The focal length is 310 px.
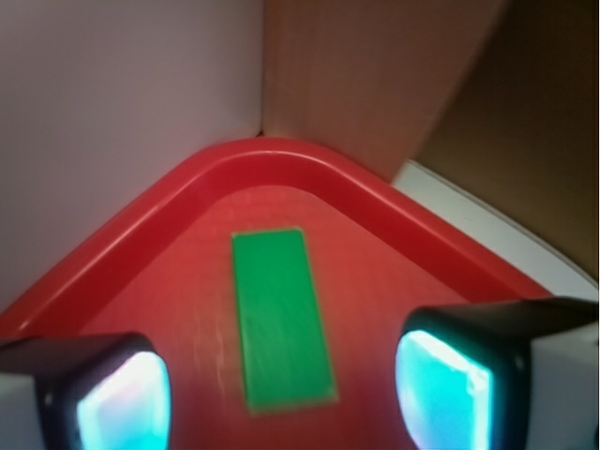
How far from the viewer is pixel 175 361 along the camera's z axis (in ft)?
0.44

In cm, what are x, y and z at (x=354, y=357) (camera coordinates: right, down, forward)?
(3.2, 5.8, 13.8)

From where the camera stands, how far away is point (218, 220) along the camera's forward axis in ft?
0.56

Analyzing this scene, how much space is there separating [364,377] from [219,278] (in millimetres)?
81

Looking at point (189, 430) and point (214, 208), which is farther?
point (214, 208)

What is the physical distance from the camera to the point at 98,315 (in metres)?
0.14

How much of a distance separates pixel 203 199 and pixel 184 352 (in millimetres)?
80

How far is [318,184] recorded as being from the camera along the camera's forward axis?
180mm

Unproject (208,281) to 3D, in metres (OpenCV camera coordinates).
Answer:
(-0.038, 0.026, 0.153)

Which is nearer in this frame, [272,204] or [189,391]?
[189,391]

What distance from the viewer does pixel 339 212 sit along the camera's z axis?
0.589 ft

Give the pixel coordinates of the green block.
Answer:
[282,320]

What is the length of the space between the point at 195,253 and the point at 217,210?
0.094ft

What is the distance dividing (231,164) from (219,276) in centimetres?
6.3

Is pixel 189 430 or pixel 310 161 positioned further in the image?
pixel 310 161

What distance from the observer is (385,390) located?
0.13 m

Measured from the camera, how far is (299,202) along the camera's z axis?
181mm

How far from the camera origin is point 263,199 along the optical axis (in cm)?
18.1
